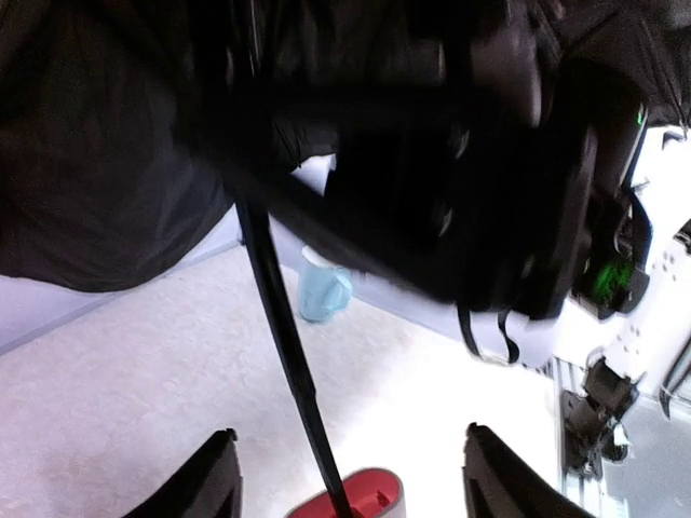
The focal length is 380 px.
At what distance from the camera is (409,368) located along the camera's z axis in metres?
0.57

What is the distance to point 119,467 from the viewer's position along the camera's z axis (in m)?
0.30

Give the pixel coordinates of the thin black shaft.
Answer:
(283, 324)

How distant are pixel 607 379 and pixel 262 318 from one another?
1.735ft

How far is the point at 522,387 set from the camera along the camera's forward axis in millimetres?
580

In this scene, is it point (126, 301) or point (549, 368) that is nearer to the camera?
point (126, 301)

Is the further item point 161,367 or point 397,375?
point 397,375

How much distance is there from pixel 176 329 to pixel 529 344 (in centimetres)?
66.0

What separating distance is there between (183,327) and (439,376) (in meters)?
0.41

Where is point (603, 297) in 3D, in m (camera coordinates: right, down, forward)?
(0.150, 0.022, 0.188)

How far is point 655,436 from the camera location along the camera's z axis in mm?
484

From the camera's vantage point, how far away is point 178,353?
1.579ft

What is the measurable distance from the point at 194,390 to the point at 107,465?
15.4cm

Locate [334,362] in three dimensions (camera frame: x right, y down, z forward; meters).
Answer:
(-0.018, 0.152, 0.552)

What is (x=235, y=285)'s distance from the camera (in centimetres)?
67.7

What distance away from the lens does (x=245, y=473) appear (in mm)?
346

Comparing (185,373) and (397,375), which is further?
(397,375)

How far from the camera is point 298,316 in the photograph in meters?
0.64

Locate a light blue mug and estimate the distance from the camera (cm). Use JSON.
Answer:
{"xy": [322, 287], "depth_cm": 58.9}
